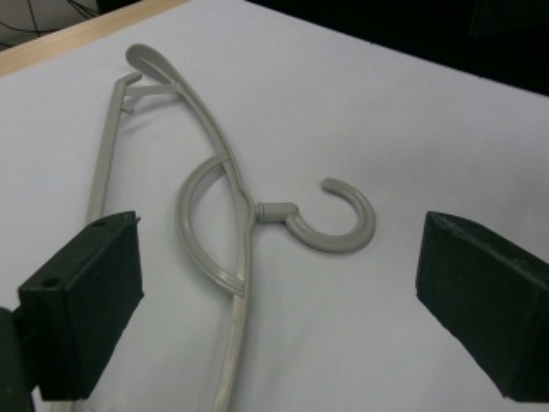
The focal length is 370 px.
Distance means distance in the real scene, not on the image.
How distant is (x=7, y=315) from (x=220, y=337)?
14.6 cm

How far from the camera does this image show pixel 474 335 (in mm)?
83

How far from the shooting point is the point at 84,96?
331 millimetres

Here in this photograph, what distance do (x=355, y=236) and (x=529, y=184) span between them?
0.163m

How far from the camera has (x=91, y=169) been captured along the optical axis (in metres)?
0.270

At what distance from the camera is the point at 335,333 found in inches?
8.12

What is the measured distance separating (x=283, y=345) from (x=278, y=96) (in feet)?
0.794

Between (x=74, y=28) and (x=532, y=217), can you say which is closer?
(x=532, y=217)

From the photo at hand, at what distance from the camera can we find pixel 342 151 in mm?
313

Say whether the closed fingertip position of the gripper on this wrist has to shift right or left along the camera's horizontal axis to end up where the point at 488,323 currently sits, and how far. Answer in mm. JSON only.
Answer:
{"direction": "right", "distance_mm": 41}

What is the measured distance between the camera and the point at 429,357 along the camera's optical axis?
20.4 centimetres

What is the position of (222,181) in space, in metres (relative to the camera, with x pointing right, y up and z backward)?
(-0.040, 0.019, -0.277)

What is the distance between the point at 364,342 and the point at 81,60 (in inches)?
14.91

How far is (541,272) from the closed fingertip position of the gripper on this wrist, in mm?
63

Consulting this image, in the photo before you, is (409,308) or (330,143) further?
(330,143)

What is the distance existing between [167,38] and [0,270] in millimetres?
324

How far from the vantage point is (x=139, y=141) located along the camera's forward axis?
0.297 metres

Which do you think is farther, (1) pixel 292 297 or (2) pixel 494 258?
(1) pixel 292 297

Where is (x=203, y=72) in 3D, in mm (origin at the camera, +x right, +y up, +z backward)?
(-74, 138, -379)

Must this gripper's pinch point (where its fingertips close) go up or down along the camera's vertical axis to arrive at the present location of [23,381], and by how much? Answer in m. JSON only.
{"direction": "down", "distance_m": 0.018}

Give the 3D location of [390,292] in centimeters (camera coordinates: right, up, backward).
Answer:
(6.9, -5.2, -22.7)

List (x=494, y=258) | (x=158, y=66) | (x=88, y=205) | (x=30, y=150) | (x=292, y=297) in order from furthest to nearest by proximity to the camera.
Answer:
(x=158, y=66)
(x=30, y=150)
(x=88, y=205)
(x=292, y=297)
(x=494, y=258)

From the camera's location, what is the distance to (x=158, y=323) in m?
0.197

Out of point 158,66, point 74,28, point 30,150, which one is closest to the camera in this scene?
point 30,150

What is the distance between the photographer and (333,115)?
347mm

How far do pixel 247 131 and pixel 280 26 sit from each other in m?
0.225

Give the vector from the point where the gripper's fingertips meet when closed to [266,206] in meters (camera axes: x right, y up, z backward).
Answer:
(-0.008, 0.006, -0.137)
